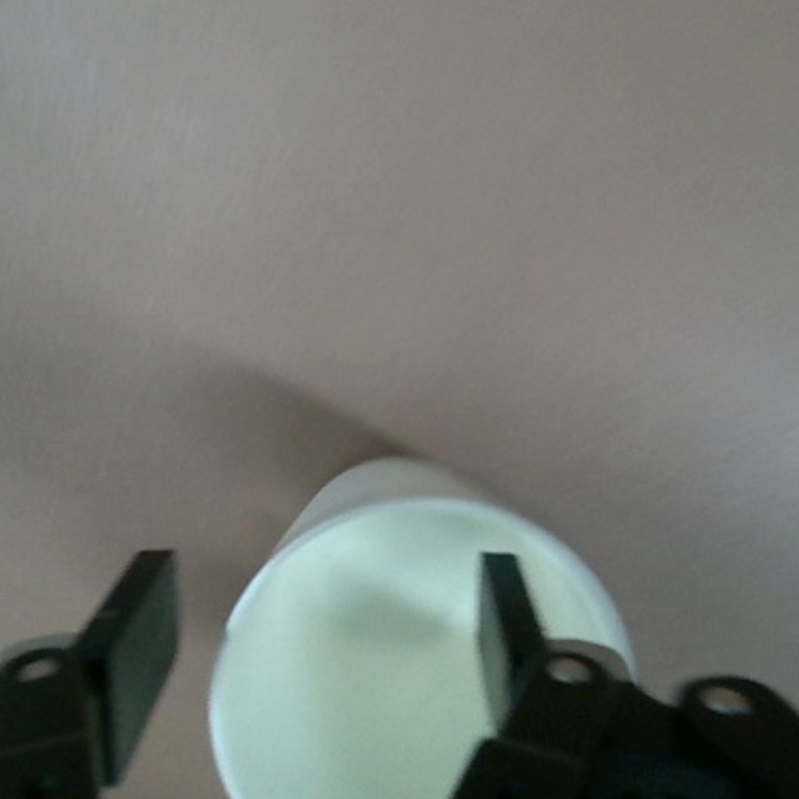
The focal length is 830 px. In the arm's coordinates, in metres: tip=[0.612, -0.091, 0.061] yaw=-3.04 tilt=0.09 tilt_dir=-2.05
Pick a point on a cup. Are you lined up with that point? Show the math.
Cup: pixel (392, 704)
Where the gripper would land: (328, 532)
Error right in the image ≈ 0.015 m
Error up in the image ≈ -0.037 m
Image right, in the arm's axes = (cos(yaw), sin(yaw)) = (cos(-3.04), sin(-3.04)) = (-0.995, -0.101)
Image up, in the arm's axes = (-sin(yaw), cos(yaw)) = (0.101, -0.995)
Move = error right × image right + error up × image up = 0.015 × (-0.995, -0.101) + (-0.037) × (0.101, -0.995) = (-0.019, 0.035) m
New position = tip + move = (0.612, -0.091) + (-0.019, 0.035) = (0.593, -0.056) m
Length of the move = √((-0.019)² + 0.035²) = 0.040 m
Lined up (within 0.02 m)? 0.040 ≥ 0.02, so no
